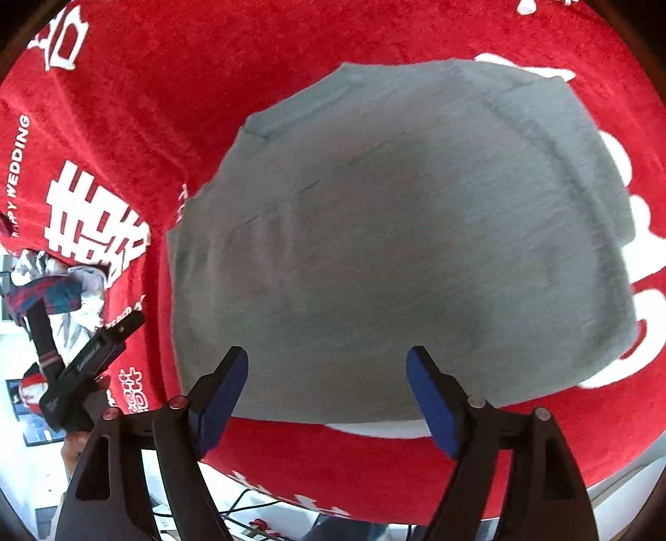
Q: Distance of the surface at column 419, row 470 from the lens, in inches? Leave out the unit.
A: 6.2
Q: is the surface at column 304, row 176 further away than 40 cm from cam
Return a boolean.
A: false
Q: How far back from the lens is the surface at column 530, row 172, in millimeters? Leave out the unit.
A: 112
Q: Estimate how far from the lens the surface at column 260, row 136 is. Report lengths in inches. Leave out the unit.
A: 9.3
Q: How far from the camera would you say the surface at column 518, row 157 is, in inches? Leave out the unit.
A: 4.6
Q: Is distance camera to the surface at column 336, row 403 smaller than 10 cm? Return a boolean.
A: false
